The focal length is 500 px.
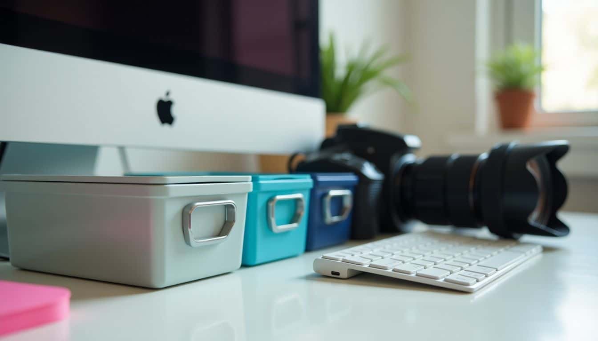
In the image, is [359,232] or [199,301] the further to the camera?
[359,232]

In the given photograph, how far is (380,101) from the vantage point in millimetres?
1673

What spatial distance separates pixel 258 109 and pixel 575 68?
134 centimetres

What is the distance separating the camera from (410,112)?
1.82 metres

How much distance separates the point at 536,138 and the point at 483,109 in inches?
10.2

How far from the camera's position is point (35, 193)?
1.56 feet

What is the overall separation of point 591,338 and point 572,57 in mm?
1617

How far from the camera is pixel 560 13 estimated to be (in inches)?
66.4

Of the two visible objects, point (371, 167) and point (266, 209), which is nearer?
point (266, 209)

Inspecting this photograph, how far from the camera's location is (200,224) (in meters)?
0.45

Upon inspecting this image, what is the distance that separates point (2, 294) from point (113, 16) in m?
0.37

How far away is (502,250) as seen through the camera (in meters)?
0.63

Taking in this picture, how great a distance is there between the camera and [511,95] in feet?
5.27

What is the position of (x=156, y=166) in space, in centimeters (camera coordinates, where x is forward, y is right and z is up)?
(89, -25, 1)

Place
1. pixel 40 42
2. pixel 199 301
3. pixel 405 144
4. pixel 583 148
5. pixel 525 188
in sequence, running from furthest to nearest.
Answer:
pixel 583 148, pixel 405 144, pixel 525 188, pixel 40 42, pixel 199 301

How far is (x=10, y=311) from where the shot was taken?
0.30 meters

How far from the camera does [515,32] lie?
1.72m

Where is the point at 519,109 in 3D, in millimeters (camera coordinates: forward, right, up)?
(1623, 708, 197)

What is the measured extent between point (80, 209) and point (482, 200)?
1.76 feet

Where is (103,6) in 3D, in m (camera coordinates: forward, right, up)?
(0.58, -0.23, 0.19)

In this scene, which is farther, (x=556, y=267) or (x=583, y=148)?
(x=583, y=148)

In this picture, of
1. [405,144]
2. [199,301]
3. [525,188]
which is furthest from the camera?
[405,144]

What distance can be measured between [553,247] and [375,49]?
1060mm
